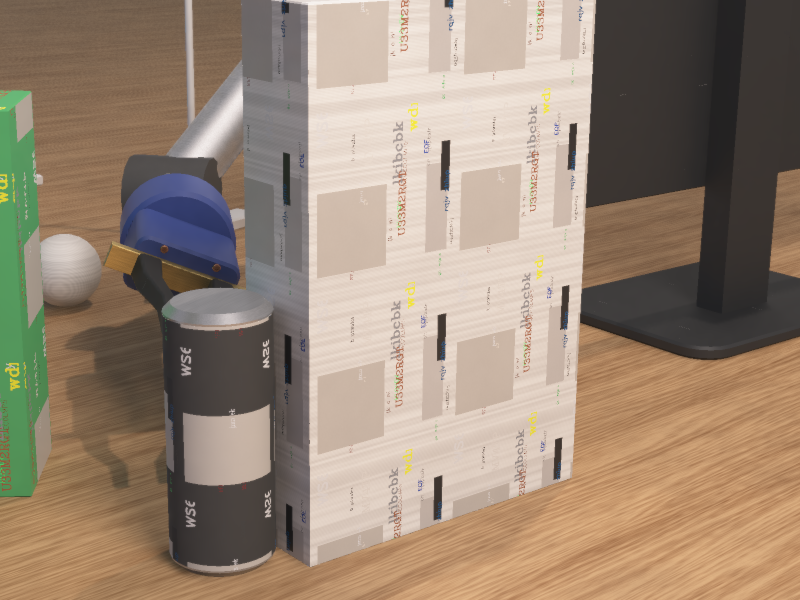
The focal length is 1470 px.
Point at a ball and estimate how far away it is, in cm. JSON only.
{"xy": [69, 270], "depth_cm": 112.4}
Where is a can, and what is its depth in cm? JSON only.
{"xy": [220, 430], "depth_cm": 69.3}
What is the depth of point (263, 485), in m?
0.713
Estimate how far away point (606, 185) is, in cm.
104.9
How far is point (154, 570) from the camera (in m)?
0.724
